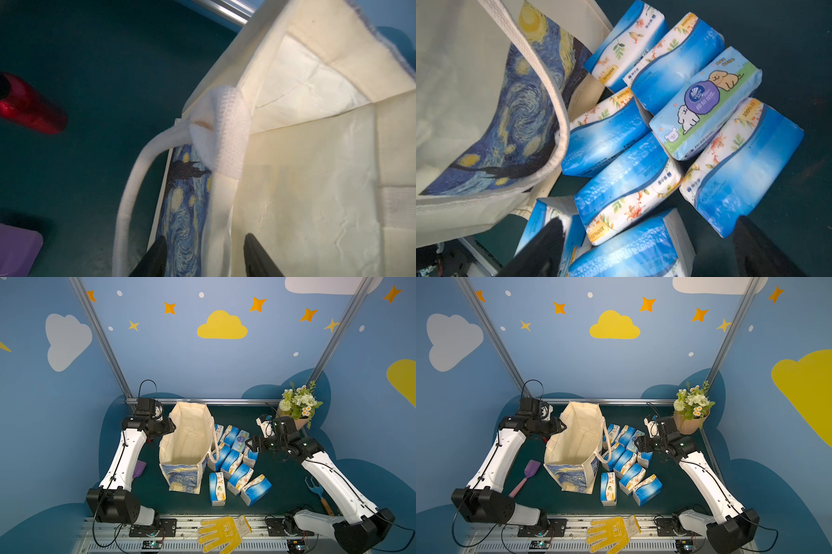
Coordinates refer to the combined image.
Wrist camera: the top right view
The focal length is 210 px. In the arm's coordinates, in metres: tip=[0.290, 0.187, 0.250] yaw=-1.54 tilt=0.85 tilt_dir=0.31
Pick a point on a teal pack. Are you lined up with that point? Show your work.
Teal pack: pixel (703, 105)
Going straight down, the gripper lands at: (690, 208)
Offset right in the picture ≈ 0.031 m
Offset up in the picture ≈ 0.111 m
Picture right, in the arm's axes = (cos(yaw), sin(yaw)) = (cos(-1.54), sin(-1.54)) = (0.031, -1.000)
Picture up, in the arm's axes = (-sin(yaw), cos(yaw)) = (1.000, 0.031)
Move = offset right * picture right + offset up * picture up = 0.031 * (0.031, -1.000) + 0.111 * (1.000, 0.031) = (0.112, -0.028) m
New position = tip + move = (0.290, 0.187) + (0.112, -0.028) = (0.402, 0.159) m
Length of the move = sqrt(0.112^2 + (-0.028)^2) = 0.115 m
Lined up (within 0.02 m)? 0.115 >= 0.02, so no
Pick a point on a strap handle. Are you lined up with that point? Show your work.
Strap handle: pixel (526, 47)
Going straight down, the gripper lands at: (690, 208)
Offset right in the picture ≈ -0.118 m
Offset up in the picture ≈ 0.135 m
Picture right, in the arm's axes = (cos(yaw), sin(yaw)) = (cos(-1.54), sin(-1.54)) = (0.031, -1.000)
Picture up, in the arm's axes = (-sin(yaw), cos(yaw)) = (1.000, 0.031)
Move = offset right * picture right + offset up * picture up = -0.118 * (0.031, -1.000) + 0.135 * (1.000, 0.031) = (0.131, 0.122) m
New position = tip + move = (0.290, 0.187) + (0.131, 0.122) = (0.421, 0.309) m
Length of the move = sqrt(0.131^2 + 0.122^2) = 0.179 m
Lined up (within 0.02 m)? 0.179 >= 0.02, so no
